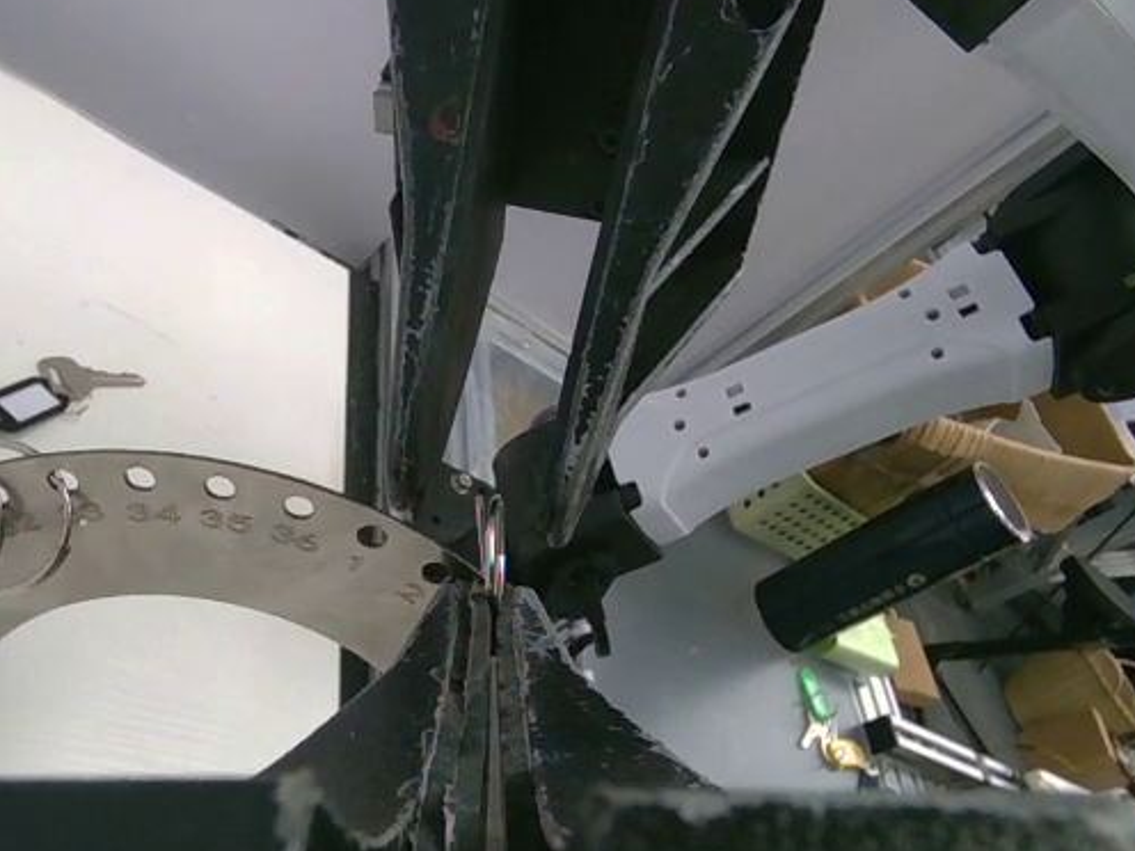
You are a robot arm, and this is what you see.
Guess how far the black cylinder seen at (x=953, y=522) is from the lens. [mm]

743 millimeters

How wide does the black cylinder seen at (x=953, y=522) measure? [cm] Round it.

6 centimeters

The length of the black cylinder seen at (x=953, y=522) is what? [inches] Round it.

9 inches

